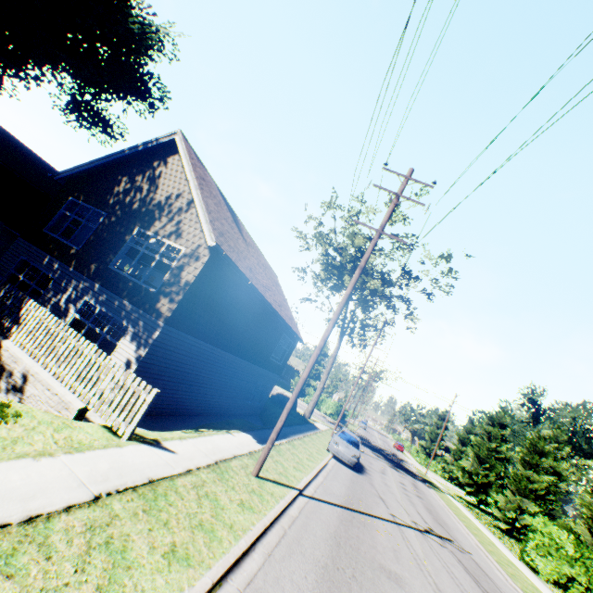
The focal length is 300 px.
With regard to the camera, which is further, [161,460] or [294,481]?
[294,481]

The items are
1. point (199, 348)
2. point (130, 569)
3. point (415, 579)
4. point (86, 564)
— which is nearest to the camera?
point (86, 564)

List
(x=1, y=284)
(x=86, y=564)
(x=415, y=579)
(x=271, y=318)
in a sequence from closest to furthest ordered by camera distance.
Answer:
(x=86, y=564), (x=415, y=579), (x=1, y=284), (x=271, y=318)

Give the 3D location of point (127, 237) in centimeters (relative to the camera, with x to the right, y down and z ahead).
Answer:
(-723, -252, 1268)

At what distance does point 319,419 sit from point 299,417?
797cm

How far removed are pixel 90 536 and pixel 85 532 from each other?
94 millimetres

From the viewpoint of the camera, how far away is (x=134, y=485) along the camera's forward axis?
5371mm

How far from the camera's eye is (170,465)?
22.0ft

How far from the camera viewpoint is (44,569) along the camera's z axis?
3.21 meters

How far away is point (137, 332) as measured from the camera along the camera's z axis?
10789 mm

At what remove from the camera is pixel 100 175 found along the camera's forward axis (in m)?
14.7

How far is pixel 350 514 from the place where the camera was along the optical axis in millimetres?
10250

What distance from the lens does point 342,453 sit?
1753 centimetres

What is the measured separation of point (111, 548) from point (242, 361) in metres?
13.4

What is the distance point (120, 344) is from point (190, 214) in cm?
573

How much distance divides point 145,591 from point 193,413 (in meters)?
11.9

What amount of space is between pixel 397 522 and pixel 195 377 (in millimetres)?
10554

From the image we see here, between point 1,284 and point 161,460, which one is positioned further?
point 1,284

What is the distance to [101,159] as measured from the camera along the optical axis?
1440cm

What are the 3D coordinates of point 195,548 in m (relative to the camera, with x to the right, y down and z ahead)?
(-1.61, 3.98, 4.70)

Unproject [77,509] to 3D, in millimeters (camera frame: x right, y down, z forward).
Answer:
(-3103, 3012, 4199)

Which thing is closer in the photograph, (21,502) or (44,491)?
(21,502)

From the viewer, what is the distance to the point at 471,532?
18.3 metres
